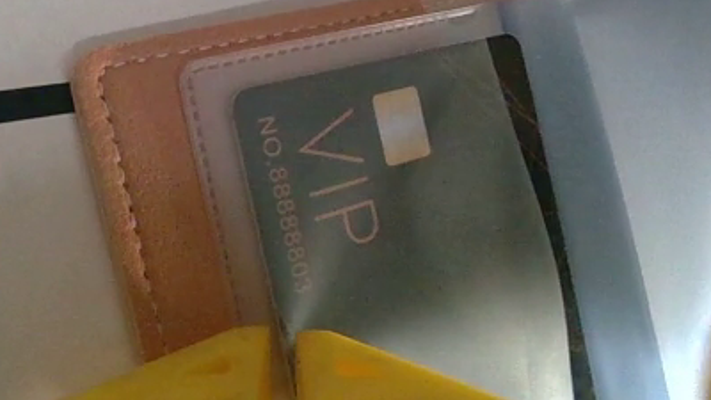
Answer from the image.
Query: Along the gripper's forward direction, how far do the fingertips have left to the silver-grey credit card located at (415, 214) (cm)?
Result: 2.0 cm
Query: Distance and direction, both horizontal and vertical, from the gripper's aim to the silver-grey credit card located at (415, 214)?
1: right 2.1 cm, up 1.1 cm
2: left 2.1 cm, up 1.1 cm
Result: 1
